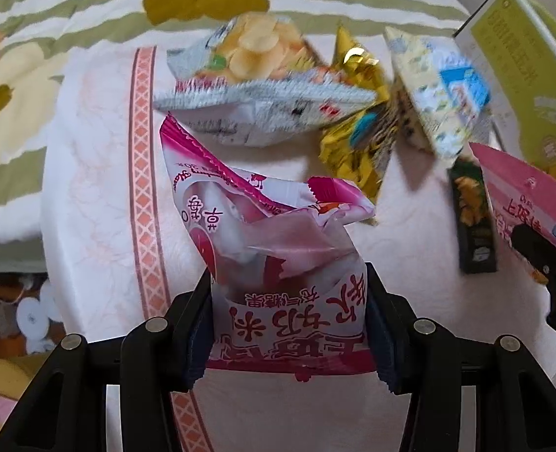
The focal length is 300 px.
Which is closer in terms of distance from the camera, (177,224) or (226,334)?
(226,334)

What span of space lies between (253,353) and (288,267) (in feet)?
0.117

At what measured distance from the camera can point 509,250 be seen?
232 millimetres

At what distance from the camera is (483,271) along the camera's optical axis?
0.215 meters

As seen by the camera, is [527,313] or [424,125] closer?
[424,125]

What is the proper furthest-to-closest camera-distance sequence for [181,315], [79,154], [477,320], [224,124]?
[477,320]
[79,154]
[224,124]
[181,315]

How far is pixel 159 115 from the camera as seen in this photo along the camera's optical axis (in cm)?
19.0

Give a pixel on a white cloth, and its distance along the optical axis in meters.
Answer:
(95, 166), 0.171 meters

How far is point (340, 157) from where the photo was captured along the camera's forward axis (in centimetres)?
15.2

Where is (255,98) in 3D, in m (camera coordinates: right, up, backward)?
(-0.011, 0.062, -0.140)

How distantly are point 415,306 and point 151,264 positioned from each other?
0.586ft

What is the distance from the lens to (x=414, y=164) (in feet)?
0.749

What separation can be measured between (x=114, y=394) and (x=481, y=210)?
30.7 cm

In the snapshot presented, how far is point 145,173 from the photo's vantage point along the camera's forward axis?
179 mm

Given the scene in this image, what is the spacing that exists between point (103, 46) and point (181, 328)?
498 millimetres

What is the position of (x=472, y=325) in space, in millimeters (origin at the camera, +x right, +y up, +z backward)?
(158, -87, -204)

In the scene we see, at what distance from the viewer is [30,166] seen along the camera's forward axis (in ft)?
0.950

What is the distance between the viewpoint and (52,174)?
0.159m
